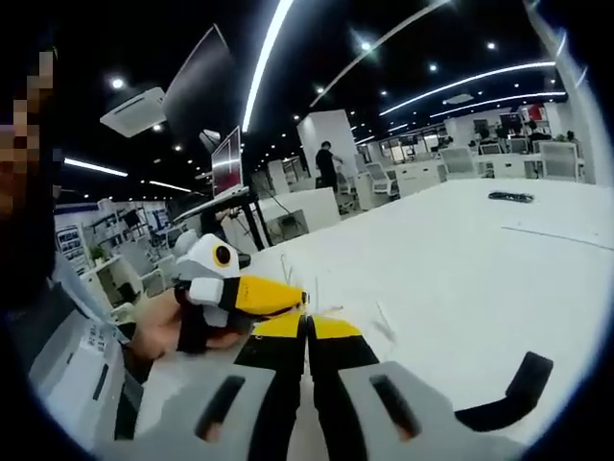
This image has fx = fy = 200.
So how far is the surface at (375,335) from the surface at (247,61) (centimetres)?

316.2

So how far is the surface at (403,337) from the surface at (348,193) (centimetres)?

413.5

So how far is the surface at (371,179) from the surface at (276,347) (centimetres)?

351.7

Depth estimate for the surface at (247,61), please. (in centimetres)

201.6

